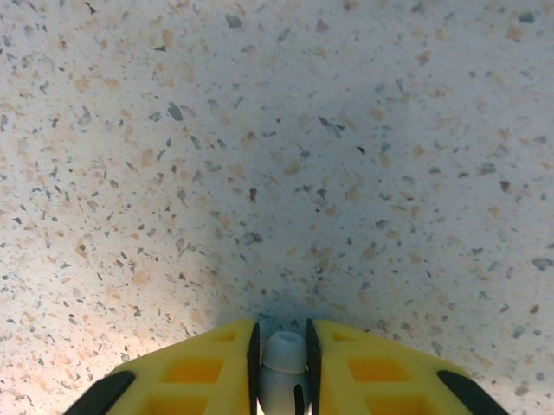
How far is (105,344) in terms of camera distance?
108 millimetres

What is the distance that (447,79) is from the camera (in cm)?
7.5

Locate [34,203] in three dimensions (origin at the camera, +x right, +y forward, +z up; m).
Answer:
(-0.074, 0.102, 0.002)

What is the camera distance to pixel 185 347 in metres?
0.07

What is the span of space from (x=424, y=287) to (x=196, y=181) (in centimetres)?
6.5

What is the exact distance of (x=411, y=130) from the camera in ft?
0.26

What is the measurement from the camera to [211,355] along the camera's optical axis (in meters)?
0.07

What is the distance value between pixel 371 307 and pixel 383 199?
2.9 cm

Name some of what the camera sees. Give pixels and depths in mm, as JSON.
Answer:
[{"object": "small white earbud", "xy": [283, 362], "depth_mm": 83}]

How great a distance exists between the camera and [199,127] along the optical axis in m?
0.09

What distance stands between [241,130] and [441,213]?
5.3 cm

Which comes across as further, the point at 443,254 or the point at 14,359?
the point at 14,359

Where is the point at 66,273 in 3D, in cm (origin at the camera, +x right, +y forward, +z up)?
(-6.6, 10.5, -2.0)

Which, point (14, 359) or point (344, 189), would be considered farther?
point (14, 359)

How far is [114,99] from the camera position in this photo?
90mm

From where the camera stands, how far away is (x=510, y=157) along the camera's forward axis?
0.248 feet

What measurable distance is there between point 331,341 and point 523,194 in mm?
55
